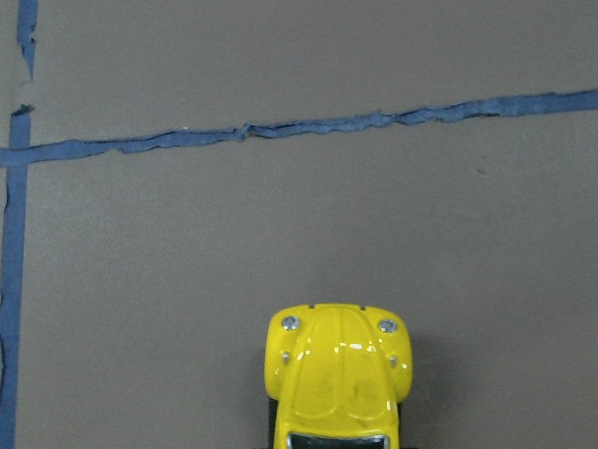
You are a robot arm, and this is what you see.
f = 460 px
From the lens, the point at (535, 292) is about 18.0 cm away.
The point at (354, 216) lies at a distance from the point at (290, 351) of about 7.3 cm.
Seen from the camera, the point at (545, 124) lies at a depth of 19.4 cm.
